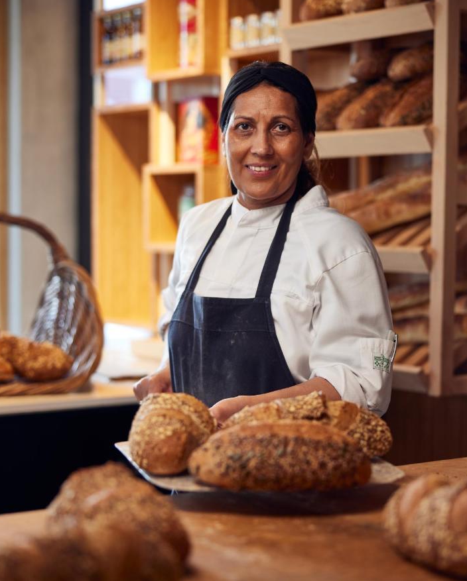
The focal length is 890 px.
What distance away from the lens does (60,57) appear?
5162 millimetres

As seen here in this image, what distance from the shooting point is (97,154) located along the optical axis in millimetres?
4493

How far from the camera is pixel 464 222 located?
237 centimetres

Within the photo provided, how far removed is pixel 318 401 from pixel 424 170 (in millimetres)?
1474

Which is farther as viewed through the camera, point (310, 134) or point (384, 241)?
point (384, 241)

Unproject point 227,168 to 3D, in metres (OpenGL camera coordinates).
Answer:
(-0.01, 0.25, -1.84)

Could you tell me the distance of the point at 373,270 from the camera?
1.58 m

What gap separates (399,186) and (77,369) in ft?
3.49

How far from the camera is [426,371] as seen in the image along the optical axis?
2332 mm

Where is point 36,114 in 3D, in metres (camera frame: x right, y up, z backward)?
(-1.14, 1.02, -5.13)

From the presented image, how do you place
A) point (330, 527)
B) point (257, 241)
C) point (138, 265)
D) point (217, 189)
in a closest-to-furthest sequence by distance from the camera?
point (330, 527) → point (257, 241) → point (217, 189) → point (138, 265)

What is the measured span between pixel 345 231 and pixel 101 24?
9.94 feet

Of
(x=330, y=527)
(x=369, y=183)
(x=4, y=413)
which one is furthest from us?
(x=369, y=183)

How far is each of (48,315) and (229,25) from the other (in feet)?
4.49

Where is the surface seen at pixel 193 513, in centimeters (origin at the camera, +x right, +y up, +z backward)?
(-5, -26, -105)

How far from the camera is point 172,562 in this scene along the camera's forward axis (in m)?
0.75

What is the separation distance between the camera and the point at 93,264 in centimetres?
463

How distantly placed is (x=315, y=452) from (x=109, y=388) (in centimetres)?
165

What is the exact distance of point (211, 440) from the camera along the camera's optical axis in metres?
1.04

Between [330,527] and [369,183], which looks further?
[369,183]

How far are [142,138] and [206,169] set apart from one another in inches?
43.6

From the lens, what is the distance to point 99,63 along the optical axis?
4.32m

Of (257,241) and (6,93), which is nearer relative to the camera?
(257,241)
